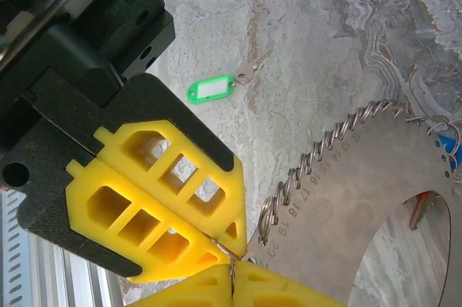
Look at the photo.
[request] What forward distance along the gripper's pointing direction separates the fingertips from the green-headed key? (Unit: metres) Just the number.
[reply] 0.215
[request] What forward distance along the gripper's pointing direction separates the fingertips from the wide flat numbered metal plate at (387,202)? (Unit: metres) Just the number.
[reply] 0.063
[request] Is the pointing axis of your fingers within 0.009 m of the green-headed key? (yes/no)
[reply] no
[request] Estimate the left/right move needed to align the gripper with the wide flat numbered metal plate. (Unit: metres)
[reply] right by 0.079
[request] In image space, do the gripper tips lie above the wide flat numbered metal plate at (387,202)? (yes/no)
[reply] no
